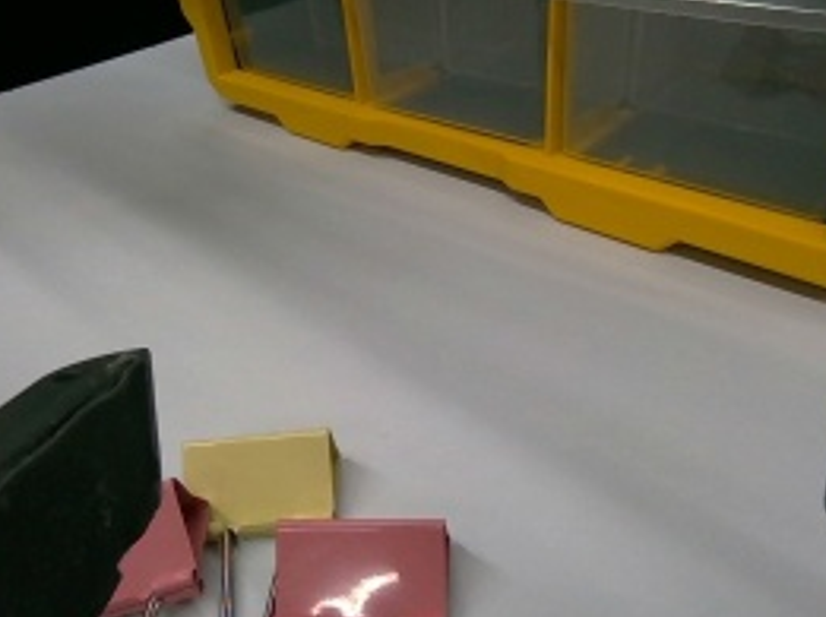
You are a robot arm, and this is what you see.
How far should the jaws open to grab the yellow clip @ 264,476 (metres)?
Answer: 0.025 m
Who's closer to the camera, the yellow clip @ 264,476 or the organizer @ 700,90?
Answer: the yellow clip
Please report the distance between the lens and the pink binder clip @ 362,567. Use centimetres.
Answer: 16.5 cm
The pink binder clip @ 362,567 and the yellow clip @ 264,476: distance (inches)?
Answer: 1.6 in
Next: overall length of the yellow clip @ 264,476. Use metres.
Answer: 0.038 m
